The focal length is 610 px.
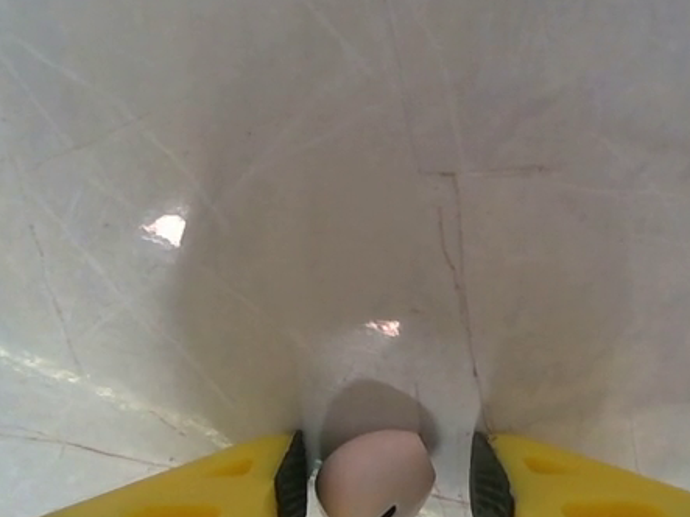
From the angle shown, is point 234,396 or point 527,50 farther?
point 234,396

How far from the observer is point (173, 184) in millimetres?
73

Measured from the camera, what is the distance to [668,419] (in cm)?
8.5

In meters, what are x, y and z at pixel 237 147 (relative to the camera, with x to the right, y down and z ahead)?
(-0.012, -0.013, 0.070)

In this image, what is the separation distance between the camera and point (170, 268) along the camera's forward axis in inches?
3.11

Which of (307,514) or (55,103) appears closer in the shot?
(55,103)

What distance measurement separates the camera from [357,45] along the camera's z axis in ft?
0.207

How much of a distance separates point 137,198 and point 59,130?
1.1 centimetres

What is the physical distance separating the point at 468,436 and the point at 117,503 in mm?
47

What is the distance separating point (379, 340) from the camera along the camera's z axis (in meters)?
0.082

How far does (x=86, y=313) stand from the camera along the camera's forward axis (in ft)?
0.275

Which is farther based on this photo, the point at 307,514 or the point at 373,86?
the point at 307,514

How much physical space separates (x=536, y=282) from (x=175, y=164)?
0.046 m

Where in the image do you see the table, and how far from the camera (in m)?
(387, 92), 0.065 m

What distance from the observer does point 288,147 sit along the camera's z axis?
70 millimetres

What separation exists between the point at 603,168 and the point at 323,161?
3.2 centimetres

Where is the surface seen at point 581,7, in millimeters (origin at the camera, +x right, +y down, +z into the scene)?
(24, -25, 59)

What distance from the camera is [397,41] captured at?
63mm
